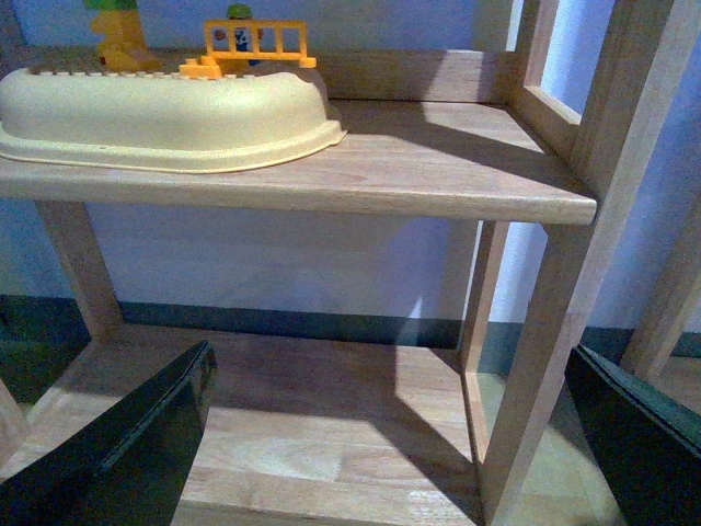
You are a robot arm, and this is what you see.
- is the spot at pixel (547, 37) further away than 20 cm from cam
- Yes
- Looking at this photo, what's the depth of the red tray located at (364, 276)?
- This photo doesn't show any red tray.
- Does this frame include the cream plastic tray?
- Yes
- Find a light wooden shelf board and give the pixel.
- (438, 176)
